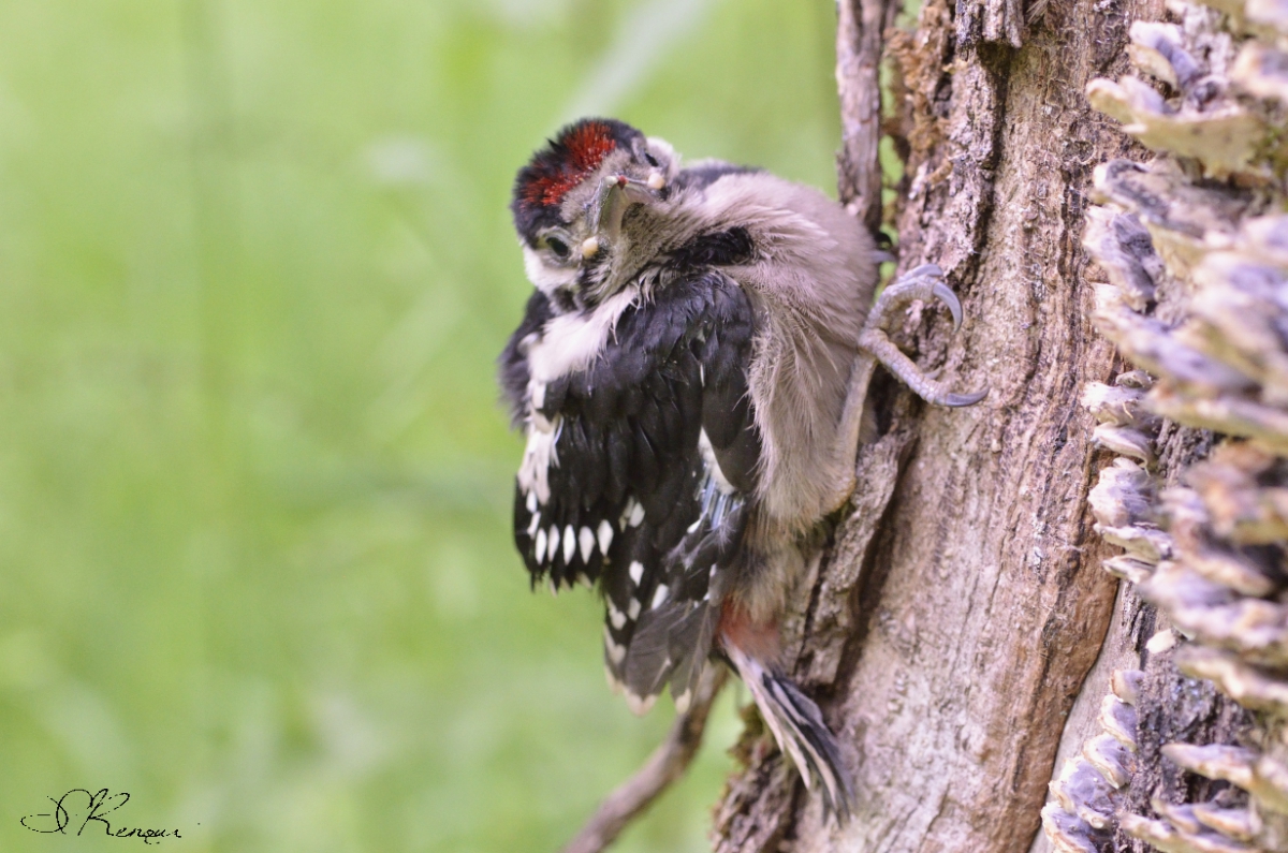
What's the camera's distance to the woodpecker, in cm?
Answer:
Approximately 31.3 cm.
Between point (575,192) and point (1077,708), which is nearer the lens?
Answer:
Point (1077,708).
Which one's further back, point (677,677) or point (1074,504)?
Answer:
Point (677,677).
